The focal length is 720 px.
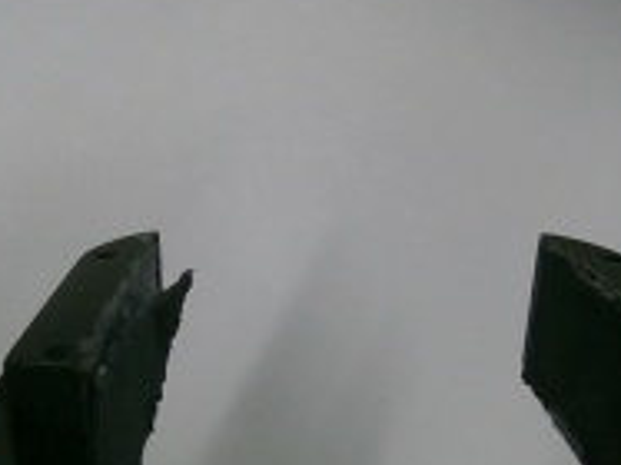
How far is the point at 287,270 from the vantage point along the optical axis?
0.660 ft

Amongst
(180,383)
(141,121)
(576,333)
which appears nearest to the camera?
(576,333)

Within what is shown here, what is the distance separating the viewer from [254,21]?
0.25m

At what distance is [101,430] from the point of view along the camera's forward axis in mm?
72

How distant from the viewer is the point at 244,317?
0.626 ft

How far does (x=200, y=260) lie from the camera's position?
0.650ft

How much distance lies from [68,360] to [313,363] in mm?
122

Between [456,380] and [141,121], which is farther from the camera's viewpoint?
[141,121]

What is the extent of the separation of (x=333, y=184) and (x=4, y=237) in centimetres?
9.5

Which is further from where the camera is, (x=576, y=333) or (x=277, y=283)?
(x=277, y=283)

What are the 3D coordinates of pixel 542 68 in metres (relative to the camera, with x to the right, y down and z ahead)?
(0.084, -0.060, 0.265)

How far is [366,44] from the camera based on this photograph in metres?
0.26

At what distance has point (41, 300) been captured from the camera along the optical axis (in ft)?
0.60

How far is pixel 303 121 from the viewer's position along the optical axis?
23.2 centimetres

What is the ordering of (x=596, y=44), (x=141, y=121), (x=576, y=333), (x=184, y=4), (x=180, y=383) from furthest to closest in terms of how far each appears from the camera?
(x=596, y=44), (x=184, y=4), (x=141, y=121), (x=180, y=383), (x=576, y=333)

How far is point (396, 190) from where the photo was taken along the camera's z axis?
223mm

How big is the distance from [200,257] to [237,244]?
11mm

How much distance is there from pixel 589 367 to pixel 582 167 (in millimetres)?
168

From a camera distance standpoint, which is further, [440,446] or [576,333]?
[440,446]

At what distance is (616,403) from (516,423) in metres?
0.11

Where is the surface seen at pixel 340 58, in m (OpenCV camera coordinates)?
(0.010, -0.060, 0.250)

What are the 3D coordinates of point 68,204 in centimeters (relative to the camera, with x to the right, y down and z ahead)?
(-6.8, -0.8, 20.1)
